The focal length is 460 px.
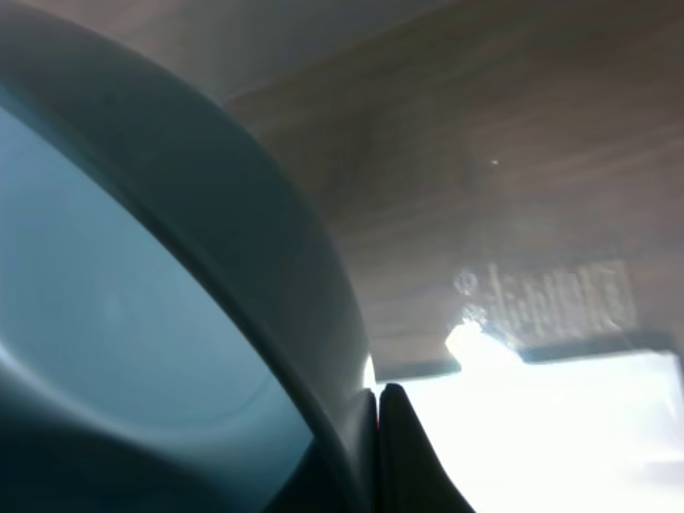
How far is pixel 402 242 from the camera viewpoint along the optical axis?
19.2 cm

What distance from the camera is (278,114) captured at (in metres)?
0.206

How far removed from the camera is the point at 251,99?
21.1cm

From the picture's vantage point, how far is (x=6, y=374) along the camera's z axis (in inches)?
5.99

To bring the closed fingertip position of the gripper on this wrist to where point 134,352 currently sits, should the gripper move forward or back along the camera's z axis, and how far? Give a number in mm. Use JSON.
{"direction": "forward", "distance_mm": 47}

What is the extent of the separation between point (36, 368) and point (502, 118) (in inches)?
7.11

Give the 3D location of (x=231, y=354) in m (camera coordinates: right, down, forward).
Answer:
(-0.030, 0.027, 0.129)

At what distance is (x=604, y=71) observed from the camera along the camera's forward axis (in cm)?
14.9

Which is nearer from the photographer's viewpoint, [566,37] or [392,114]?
[566,37]

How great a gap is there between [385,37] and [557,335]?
0.133m

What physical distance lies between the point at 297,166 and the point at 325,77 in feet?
0.129

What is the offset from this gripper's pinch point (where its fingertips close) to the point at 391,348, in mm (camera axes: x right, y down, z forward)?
(17, 6, 108)

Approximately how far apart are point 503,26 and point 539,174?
0.054 metres

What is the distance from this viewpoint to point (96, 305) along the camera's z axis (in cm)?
14.0

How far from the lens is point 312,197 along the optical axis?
0.207m

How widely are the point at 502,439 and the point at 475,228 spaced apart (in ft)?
0.291

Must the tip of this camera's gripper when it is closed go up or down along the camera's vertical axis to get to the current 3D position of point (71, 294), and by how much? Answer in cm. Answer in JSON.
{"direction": "up", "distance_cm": 2.3}

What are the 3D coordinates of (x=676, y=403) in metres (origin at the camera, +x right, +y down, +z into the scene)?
(0.119, 0.053, 0.158)

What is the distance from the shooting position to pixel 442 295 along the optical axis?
18.9 centimetres

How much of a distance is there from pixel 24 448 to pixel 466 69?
195 millimetres

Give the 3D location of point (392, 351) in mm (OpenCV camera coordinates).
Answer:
(23, 42, 203)

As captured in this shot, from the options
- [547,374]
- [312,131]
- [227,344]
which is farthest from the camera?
[312,131]

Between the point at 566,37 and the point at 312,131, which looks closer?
the point at 566,37

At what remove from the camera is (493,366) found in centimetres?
18.4

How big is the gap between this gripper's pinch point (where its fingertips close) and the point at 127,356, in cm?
8.5

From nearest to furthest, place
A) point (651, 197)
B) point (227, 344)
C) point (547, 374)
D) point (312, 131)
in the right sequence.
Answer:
point (227, 344)
point (651, 197)
point (547, 374)
point (312, 131)

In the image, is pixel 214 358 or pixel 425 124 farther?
pixel 425 124
